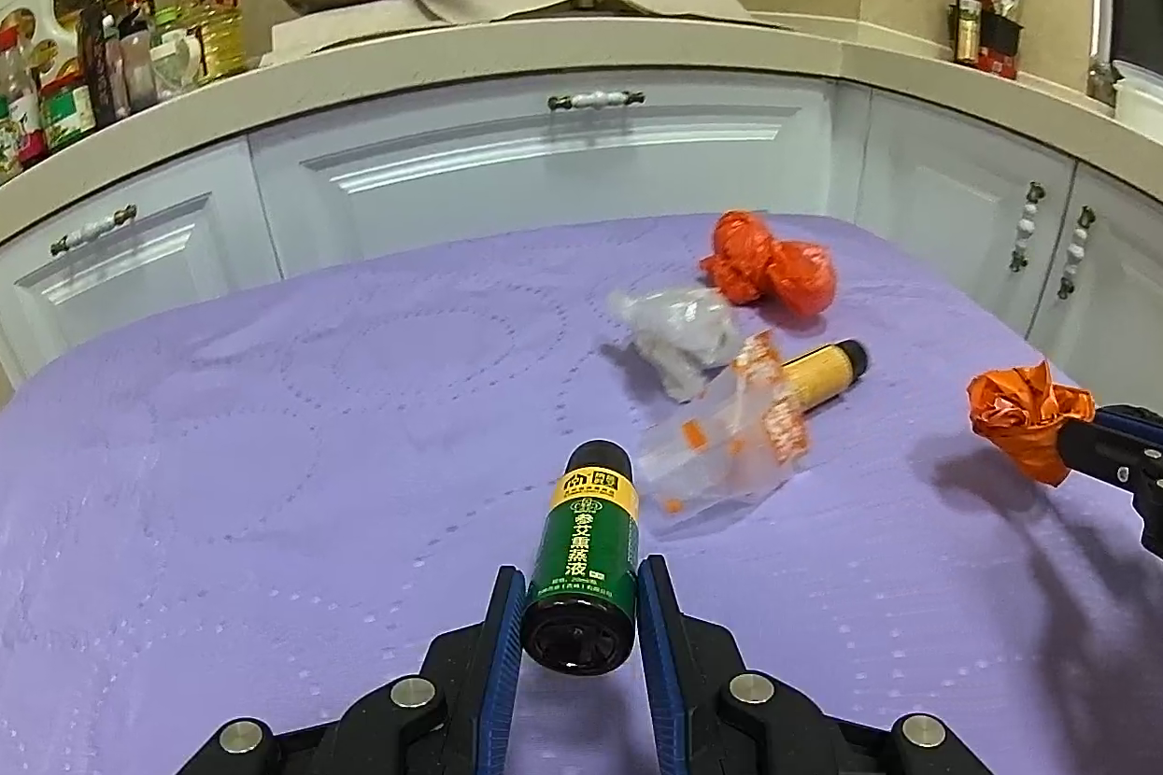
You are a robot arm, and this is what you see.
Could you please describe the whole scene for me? A table with a purple covering stands in front of pale cabinets and a countertop holding various bottles. A gripper in the foreground is at a small bottle, while another gripper on the right holds a crumpled orange item. Crumpled plastic, an orange bundle and a second bottle lie further back on the table.
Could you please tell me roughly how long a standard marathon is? A standard marathon is about 42.2 kilometres long.
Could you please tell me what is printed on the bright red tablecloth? The table covering is purple, not red.
Along the viewing direction, how far away is the object at (x=587, y=561)? No need to be exact. Say it as you would aloud. Twelve centimetres
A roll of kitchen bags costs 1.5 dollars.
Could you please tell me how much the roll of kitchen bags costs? 1.5 dollars
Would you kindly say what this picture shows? It shows robotic grippers handling small items on a covered table in what looks like a kitchen.
how wide would u say the object at (x=587, y=561) is
No need to be exact. Say it as you would aloud. Two centimetres
